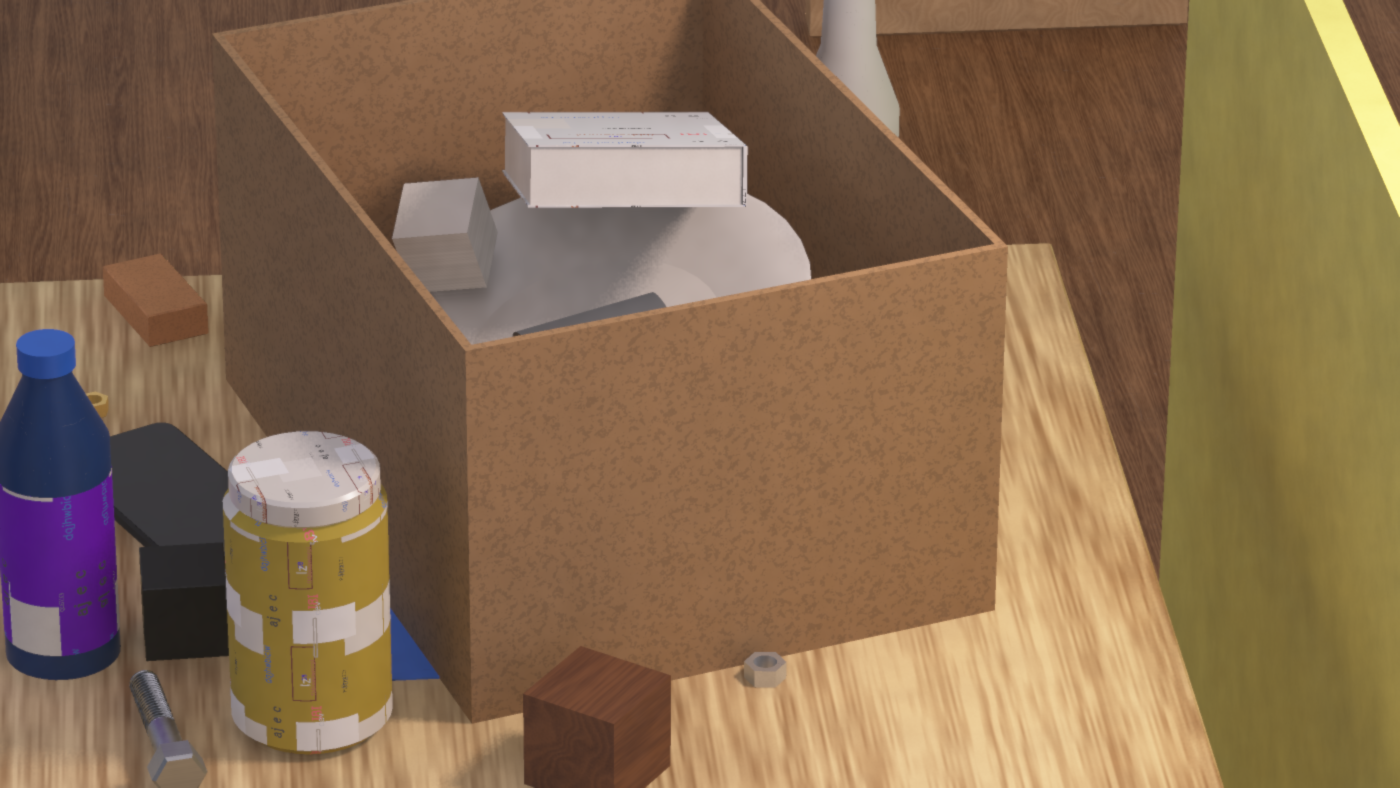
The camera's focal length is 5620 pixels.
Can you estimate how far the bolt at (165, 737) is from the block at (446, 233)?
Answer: 37 cm
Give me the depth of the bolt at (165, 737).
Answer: 286 cm
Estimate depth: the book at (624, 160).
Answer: 299 cm
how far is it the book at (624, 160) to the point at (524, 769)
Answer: 35 cm
